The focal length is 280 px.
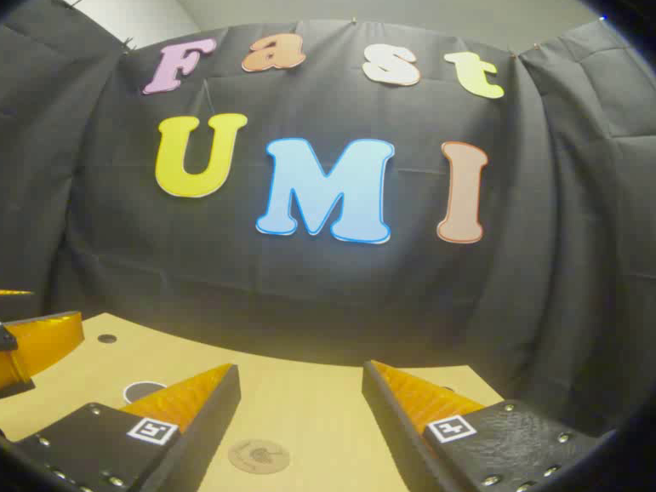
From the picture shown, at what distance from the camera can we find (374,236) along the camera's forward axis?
0.68m

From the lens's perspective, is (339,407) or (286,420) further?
(339,407)

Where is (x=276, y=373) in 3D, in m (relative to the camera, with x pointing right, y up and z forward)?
(-0.108, -0.322, 0.541)

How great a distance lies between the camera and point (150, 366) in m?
0.44

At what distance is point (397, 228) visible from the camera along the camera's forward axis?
68.0 centimetres

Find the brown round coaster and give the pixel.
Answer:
(259,455)

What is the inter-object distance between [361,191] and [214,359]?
1.951 ft

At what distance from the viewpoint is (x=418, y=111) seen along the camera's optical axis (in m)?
0.70

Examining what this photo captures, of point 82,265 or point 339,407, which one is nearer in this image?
point 339,407

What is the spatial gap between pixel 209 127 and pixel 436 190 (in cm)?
72.3

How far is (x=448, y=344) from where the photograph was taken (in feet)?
2.18

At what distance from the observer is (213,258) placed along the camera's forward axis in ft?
2.36

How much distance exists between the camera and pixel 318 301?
2.267ft

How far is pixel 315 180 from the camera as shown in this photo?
71.2 cm

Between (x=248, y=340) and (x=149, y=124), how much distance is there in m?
0.91

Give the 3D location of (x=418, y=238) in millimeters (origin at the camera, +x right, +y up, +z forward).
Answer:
(232, 20, 674)

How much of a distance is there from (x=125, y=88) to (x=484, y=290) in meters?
1.61

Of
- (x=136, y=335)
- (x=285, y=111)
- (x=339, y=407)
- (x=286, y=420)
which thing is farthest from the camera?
(x=285, y=111)
